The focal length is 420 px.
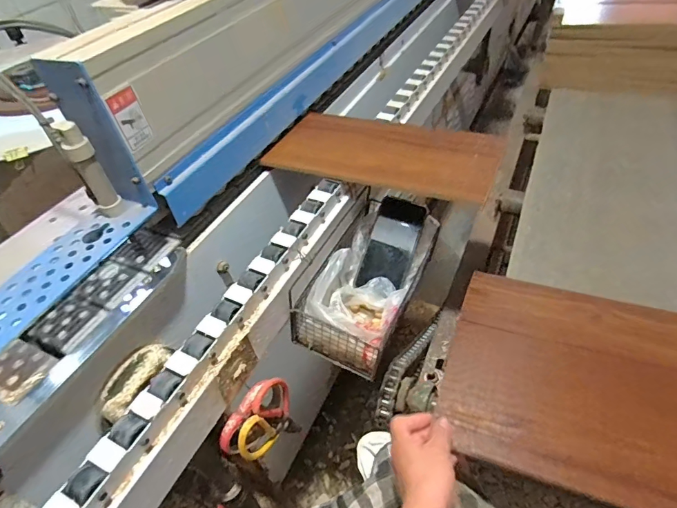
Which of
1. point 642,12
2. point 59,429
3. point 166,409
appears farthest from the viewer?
point 642,12

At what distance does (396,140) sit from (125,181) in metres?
0.40

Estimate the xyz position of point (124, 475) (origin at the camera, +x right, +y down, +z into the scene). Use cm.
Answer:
(-19.5, 20.1, 38.6)

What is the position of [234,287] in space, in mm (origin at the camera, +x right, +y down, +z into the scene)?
(-124, 40, 507)

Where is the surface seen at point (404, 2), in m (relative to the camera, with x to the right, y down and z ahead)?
(0.174, -0.662, 1.115)

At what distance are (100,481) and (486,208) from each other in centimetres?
92.0

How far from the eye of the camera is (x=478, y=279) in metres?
0.66

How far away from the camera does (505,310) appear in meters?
0.61

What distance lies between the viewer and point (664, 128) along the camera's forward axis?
3.484 ft

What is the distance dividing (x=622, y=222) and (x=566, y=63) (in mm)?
934

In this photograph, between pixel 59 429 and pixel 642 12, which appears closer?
pixel 59 429

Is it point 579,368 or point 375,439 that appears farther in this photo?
point 375,439

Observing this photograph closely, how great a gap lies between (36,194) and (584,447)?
1.15 meters

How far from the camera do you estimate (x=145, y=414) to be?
404mm

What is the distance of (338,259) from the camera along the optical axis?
0.64m

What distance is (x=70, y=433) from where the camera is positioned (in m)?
0.48

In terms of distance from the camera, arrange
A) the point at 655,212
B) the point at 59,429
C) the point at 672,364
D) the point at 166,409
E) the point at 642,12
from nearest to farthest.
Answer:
the point at 166,409
the point at 59,429
the point at 672,364
the point at 655,212
the point at 642,12

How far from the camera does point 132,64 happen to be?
1.728ft

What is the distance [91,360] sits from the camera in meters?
0.47

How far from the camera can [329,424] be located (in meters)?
1.30

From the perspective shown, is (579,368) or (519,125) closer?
(579,368)

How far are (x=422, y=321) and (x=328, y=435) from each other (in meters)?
0.55

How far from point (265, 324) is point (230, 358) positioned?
66 millimetres
